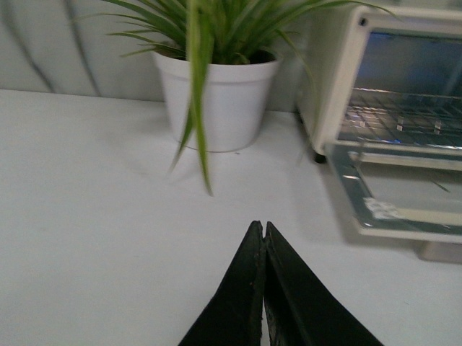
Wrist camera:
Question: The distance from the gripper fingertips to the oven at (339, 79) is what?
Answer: 289 mm

